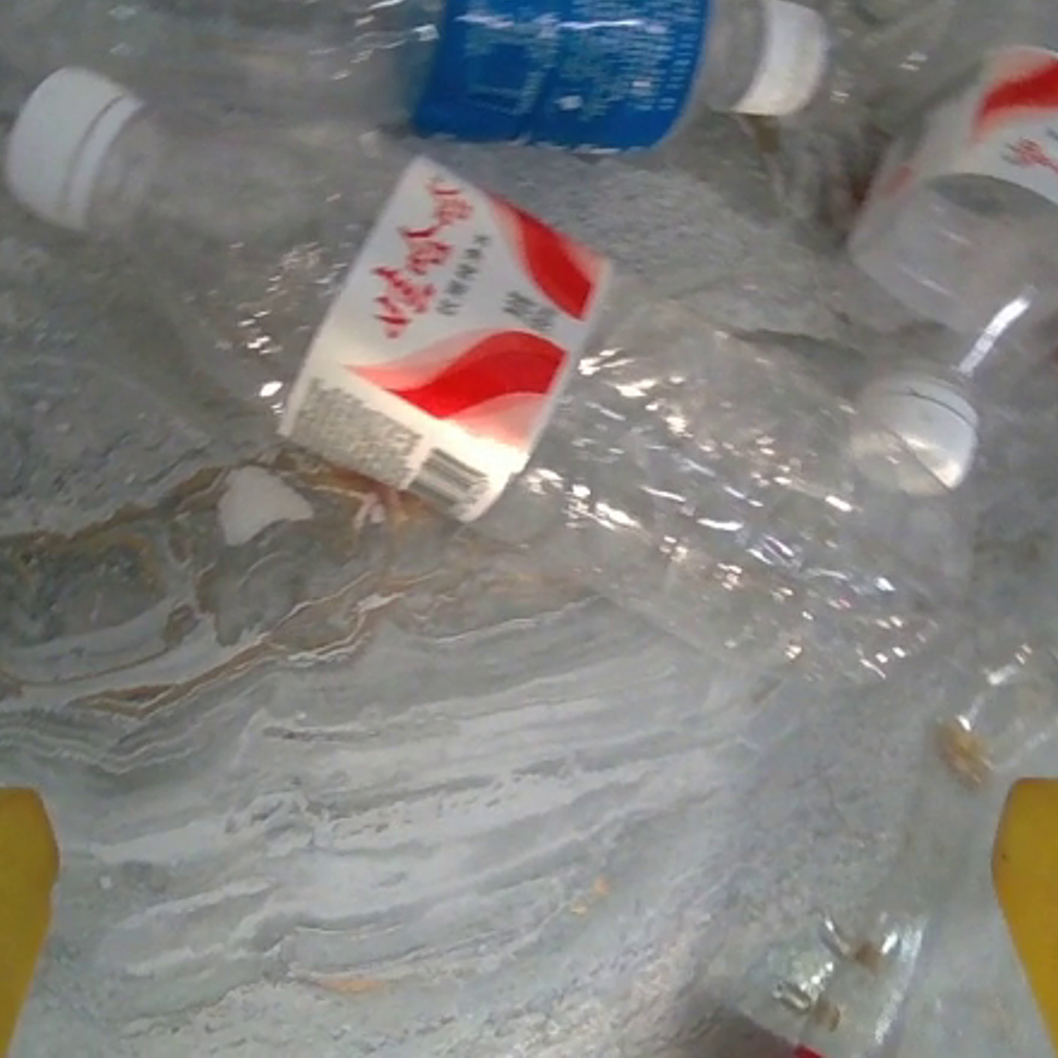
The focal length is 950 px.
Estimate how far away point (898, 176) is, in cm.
27.4
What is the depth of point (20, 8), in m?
0.235
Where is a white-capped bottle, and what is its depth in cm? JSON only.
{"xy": [447, 339], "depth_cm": 18.5}
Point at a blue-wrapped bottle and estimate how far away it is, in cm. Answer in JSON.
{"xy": [567, 15], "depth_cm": 21.7}
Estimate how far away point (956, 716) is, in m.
0.278
